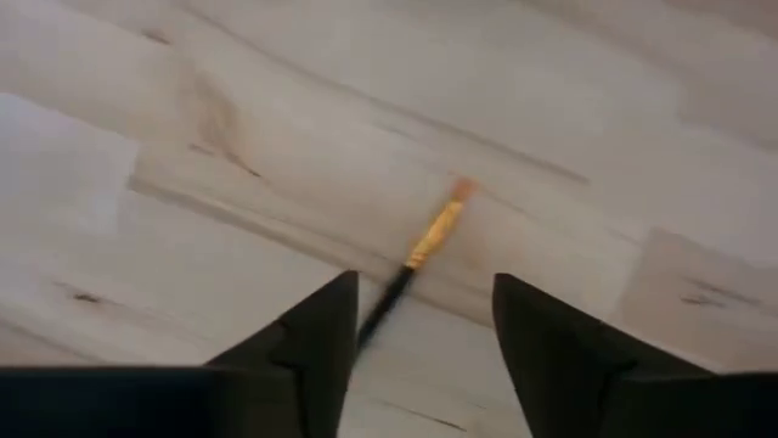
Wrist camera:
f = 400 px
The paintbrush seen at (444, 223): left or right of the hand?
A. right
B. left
A.
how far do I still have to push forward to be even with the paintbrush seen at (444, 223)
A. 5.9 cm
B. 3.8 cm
A.
